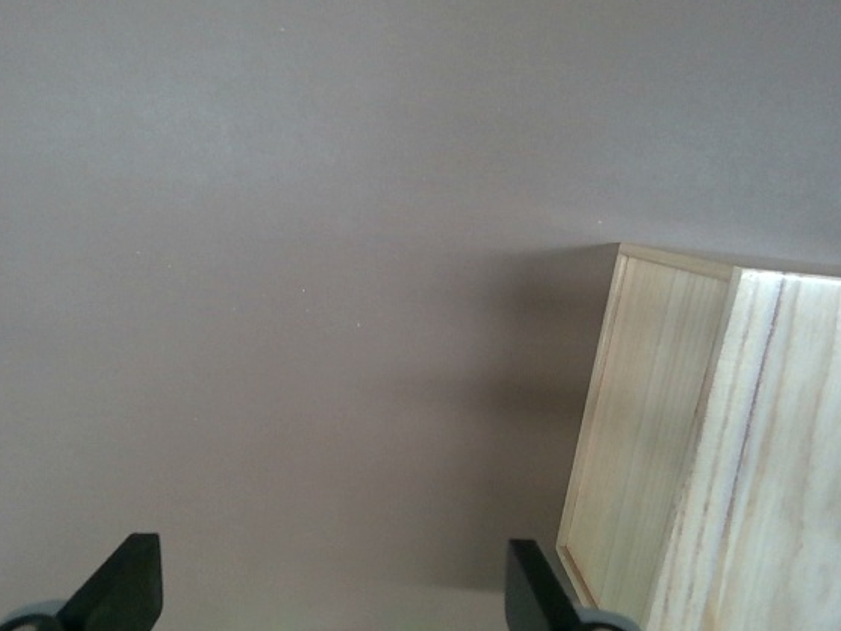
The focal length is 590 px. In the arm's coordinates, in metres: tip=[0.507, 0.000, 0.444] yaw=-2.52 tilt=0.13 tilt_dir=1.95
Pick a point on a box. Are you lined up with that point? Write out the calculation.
Box: at (706, 483)
Going straight down, the gripper lands at: (374, 317)
Gap right in the image ≈ 0.239 m
Gap up in the image ≈ -0.090 m
Image right, in the arm's axes = (cos(yaw), sin(yaw)) = (cos(-2.52), sin(-2.52)) = (-0.813, -0.582)
Image up, in the arm's axes = (-sin(yaw), cos(yaw)) = (0.582, -0.813)
Move = gap right · image right + gap up · image up = 0.239 · (-0.813, -0.582) + (-0.090) · (0.582, -0.813) = (-0.247, -0.066) m
Target = tip + move = (0.507, 0.000) + (-0.247, -0.066) = (0.260, -0.066) m
Distance to move = √((-0.247)² + (-0.066)²) = 0.256 m
Lined up (within 0.02 m)? 0.256 ≥ 0.02, so no
